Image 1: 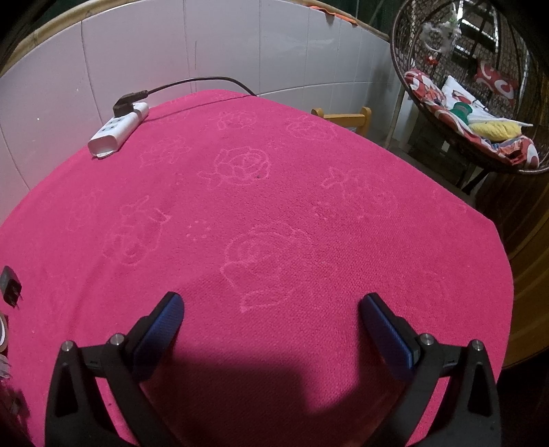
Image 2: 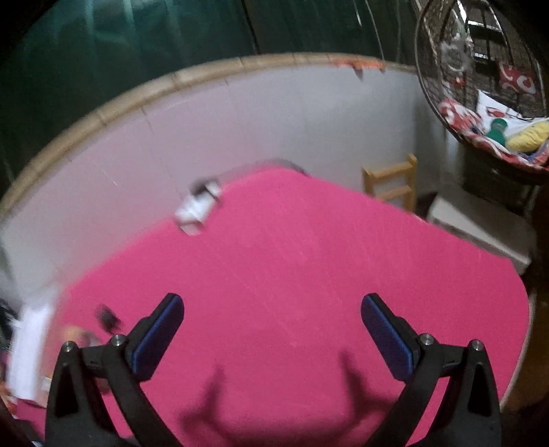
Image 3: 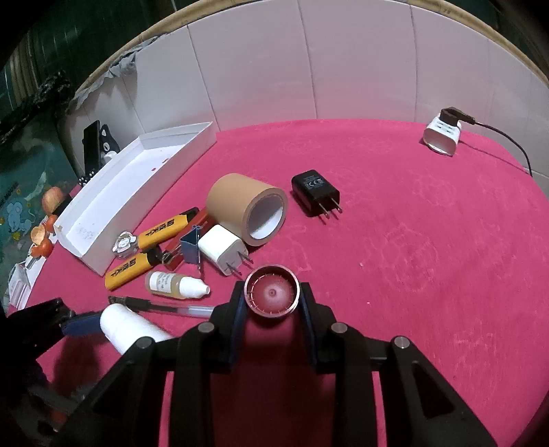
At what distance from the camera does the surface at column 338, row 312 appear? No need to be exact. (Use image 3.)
13 cm
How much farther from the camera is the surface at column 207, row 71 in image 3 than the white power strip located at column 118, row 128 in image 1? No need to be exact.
9 cm
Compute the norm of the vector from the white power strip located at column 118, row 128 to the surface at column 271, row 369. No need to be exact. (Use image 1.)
31 cm
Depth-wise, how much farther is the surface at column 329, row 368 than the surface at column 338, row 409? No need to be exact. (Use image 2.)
3 cm
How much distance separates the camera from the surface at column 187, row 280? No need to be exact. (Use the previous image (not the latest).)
28 cm
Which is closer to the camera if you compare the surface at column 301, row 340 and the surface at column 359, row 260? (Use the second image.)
the surface at column 301, row 340
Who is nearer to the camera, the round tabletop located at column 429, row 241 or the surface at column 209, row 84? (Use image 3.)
the round tabletop located at column 429, row 241
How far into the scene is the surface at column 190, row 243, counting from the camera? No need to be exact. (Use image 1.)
13 cm
